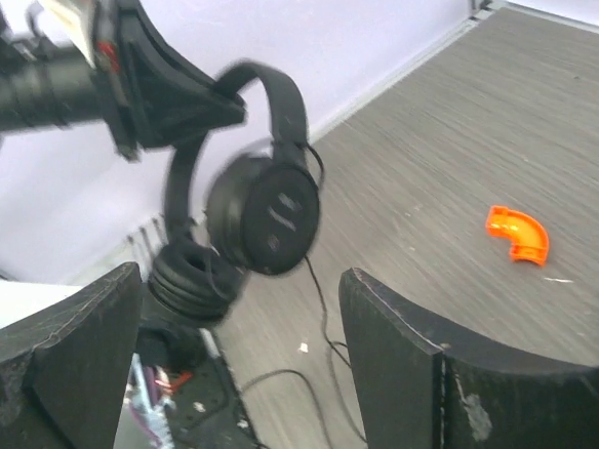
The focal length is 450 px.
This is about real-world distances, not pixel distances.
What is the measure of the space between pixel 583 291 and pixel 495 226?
0.359 feet

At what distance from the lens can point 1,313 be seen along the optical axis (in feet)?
1.437

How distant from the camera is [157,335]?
51.1 cm

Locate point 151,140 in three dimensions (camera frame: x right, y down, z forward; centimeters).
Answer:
(-11.3, -6.4, 32.8)

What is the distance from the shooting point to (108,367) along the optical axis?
0.361ft

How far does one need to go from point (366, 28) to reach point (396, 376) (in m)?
0.811

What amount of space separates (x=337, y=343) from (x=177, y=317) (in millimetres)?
300

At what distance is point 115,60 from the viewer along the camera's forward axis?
0.882ft

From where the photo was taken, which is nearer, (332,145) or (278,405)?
(278,405)

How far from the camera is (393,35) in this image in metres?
0.843

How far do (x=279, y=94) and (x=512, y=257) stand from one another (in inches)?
15.03

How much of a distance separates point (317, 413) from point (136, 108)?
1.285 ft

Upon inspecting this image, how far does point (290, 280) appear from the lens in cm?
63.7

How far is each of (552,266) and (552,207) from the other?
0.261 feet

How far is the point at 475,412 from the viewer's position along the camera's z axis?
6.6 centimetres

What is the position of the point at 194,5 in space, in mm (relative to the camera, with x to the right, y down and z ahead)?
(-157, -327, 643)

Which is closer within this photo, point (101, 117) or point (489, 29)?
point (101, 117)

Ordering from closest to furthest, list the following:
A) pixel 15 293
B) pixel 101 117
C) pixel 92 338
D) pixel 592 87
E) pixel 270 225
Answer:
pixel 92 338 < pixel 270 225 < pixel 101 117 < pixel 15 293 < pixel 592 87

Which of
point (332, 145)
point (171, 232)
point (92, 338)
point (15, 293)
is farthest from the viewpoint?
point (332, 145)

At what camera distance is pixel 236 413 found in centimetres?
54.5

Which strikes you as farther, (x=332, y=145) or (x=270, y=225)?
(x=332, y=145)

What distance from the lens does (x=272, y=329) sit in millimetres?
600

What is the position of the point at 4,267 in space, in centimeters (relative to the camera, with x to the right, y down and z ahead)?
(-53.3, 7.8, 74.4)
